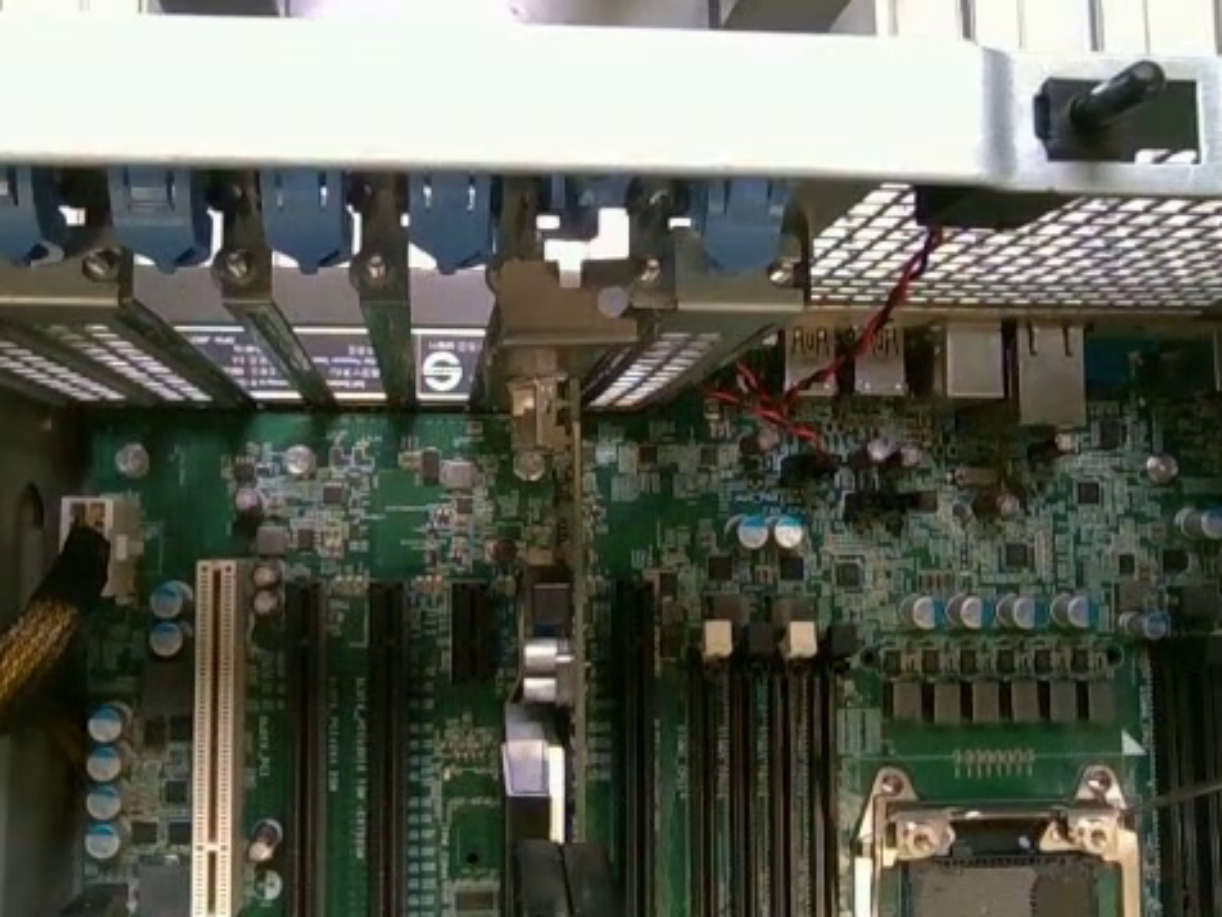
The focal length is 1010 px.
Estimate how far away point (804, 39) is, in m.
0.111
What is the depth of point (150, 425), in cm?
25.6
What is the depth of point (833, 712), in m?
0.256
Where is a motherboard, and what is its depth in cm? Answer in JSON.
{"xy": [838, 646], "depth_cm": 24.1}
